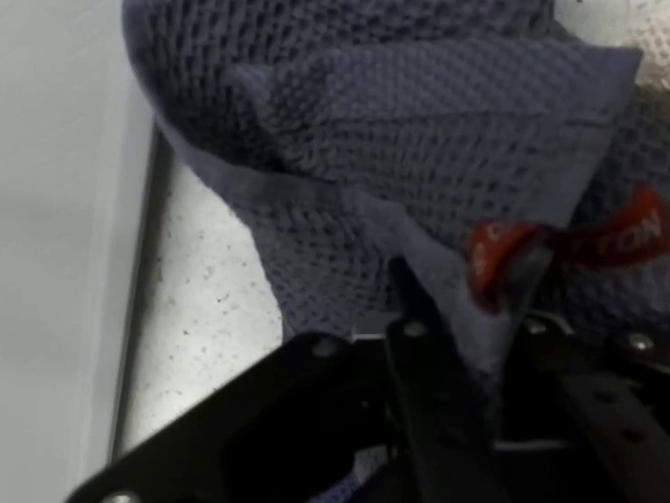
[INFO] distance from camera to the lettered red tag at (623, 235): 14.6 cm
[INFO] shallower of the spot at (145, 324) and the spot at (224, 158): the spot at (224, 158)
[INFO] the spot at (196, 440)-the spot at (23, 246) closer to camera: the spot at (196, 440)
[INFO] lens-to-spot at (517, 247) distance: 13.3 cm
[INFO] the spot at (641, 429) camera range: 9.0 cm
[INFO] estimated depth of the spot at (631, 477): 8.2 cm
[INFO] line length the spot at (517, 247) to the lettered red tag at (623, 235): 3.1 cm
